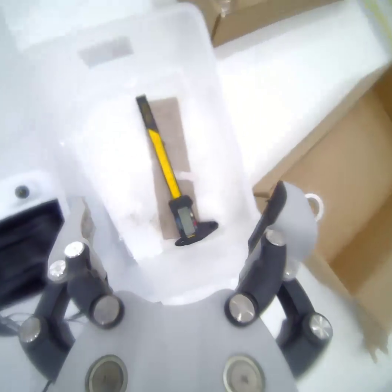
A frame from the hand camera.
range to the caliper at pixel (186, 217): 27 centimetres.
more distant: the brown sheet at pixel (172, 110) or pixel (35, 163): Pixel (35, 163).
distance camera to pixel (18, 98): 64 centimetres.
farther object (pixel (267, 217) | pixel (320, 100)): Pixel (320, 100).
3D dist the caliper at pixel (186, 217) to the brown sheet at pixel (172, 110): 17 centimetres.
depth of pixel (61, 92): 24 centimetres.
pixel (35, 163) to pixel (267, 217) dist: 93 centimetres.
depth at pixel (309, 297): 33 centimetres.
